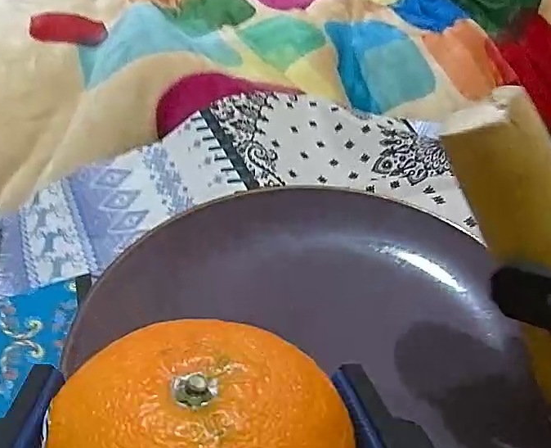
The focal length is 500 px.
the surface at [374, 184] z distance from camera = 33 centimetres
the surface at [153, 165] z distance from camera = 34 centimetres
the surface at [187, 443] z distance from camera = 7 centimetres
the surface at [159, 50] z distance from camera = 38 centimetres
